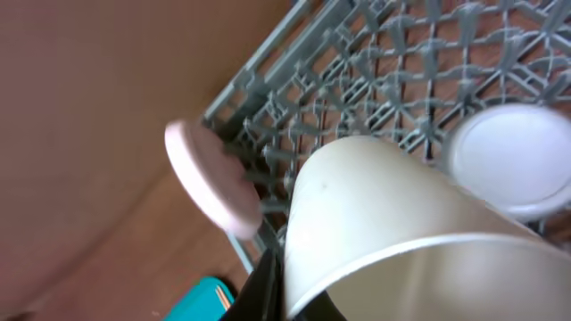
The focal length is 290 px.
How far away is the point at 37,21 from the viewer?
30.4 centimetres

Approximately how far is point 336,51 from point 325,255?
40.1 centimetres

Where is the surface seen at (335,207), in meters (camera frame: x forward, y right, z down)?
(0.088, 0.016, 0.015)

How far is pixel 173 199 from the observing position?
0.60 meters

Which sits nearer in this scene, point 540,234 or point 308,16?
point 540,234

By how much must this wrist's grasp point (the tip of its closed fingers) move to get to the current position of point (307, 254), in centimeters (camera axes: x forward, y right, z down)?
(-1.8, 0.7, -1.0)

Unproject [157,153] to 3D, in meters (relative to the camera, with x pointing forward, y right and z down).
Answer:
(0.568, -0.247, -0.011)

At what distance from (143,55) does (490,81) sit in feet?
1.44

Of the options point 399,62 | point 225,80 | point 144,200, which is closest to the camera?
point 399,62

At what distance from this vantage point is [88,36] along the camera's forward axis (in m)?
0.34

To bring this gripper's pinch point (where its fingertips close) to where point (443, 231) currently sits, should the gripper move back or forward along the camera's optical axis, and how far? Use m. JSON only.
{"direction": "back", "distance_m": 0.031}

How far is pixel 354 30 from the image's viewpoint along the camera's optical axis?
0.43 metres

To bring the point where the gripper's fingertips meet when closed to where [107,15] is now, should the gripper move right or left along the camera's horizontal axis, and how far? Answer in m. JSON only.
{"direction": "left", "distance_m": 0.203}

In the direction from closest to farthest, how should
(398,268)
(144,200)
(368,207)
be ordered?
1. (368,207)
2. (398,268)
3. (144,200)

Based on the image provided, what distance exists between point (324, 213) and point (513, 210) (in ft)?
0.80

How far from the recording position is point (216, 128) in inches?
18.89

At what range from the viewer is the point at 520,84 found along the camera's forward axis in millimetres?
321

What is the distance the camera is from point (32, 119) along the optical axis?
0.38m

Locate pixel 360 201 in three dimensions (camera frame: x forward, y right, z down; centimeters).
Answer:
(8.4, 2.3, 1.2)

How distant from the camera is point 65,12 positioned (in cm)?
30.9

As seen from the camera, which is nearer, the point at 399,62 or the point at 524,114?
the point at 524,114

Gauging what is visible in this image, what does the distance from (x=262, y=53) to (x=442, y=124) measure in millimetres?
257

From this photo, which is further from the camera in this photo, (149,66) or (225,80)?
(225,80)

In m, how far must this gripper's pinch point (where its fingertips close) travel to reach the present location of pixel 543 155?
0.26

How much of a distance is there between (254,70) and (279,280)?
39.2 cm

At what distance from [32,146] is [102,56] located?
0.18m

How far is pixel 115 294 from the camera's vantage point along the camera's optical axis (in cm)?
66.6
